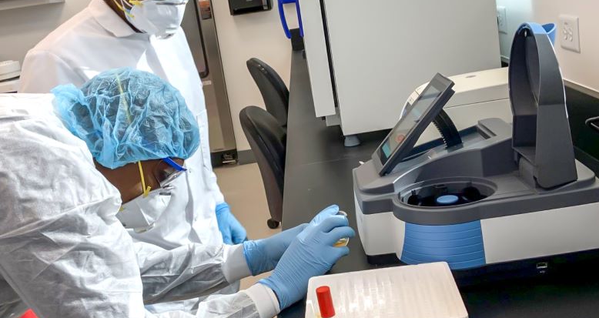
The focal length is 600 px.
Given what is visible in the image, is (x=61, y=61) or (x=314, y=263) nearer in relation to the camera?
(x=314, y=263)

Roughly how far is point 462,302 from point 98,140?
2.24ft

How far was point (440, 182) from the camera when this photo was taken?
95cm

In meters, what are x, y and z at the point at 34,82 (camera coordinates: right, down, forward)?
(-0.65, -0.19, 1.46)

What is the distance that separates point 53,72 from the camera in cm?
146

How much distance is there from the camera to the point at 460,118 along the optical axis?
4.12ft

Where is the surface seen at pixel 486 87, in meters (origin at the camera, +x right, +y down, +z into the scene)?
(0.39, -0.15, 1.24)

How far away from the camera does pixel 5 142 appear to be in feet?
2.69

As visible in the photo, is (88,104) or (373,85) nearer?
(88,104)

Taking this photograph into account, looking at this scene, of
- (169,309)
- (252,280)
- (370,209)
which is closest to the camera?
(370,209)

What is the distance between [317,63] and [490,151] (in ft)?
2.29

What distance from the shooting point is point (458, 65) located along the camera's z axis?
1.50 meters

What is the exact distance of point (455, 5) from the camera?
1.47 m

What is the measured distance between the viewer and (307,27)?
4.94 feet

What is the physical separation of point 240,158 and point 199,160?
8.52 feet

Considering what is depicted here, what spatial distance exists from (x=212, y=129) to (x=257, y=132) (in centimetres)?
235

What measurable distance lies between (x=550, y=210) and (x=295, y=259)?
0.44m

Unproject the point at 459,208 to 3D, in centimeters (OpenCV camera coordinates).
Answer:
(22, 7, 82)

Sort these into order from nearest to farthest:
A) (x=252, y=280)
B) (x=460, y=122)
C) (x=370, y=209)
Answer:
(x=370, y=209) → (x=460, y=122) → (x=252, y=280)

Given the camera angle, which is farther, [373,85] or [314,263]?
[373,85]

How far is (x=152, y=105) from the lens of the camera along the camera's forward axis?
3.72ft

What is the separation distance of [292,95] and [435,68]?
1.15 metres

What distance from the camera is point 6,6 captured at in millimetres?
3918
